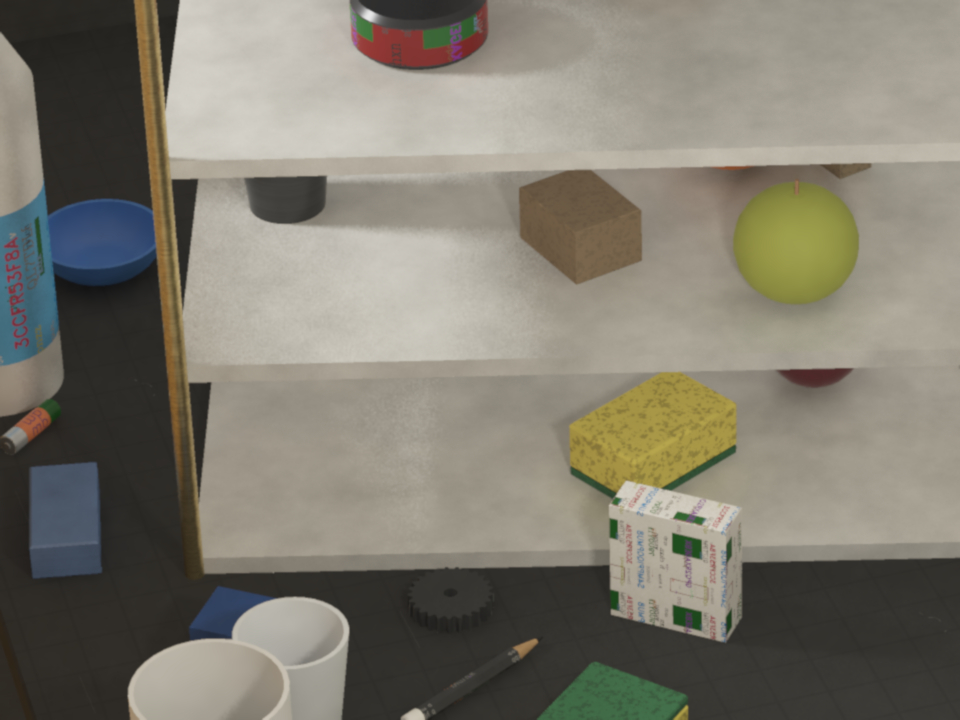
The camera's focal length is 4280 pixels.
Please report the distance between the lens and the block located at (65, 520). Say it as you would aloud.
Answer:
Two hundred seventy-two centimetres.
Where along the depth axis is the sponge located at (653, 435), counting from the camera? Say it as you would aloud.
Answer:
Two hundred seventy-three centimetres.
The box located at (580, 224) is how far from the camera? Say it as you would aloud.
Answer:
Two hundred sixty-seven centimetres.
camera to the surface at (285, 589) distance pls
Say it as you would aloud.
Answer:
Two hundred sixty-nine centimetres.
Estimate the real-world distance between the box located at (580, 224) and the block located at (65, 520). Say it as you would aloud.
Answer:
Thirty-eight centimetres.
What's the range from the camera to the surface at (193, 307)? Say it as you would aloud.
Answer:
Two hundred sixty-seven centimetres.
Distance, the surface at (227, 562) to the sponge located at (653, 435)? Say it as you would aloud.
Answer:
Twenty-eight centimetres.
